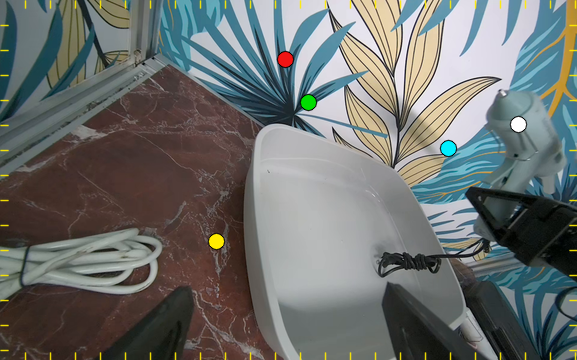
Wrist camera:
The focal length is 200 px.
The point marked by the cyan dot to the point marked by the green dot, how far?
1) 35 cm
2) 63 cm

1)

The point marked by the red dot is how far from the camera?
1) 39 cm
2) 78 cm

1)

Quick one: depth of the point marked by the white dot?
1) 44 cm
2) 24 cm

2)

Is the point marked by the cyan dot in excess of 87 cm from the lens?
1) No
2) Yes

1)

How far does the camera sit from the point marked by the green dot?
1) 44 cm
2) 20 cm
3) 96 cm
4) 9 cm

1)

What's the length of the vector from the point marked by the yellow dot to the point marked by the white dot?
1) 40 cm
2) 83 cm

1)

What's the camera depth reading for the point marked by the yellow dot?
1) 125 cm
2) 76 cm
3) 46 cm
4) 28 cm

4)

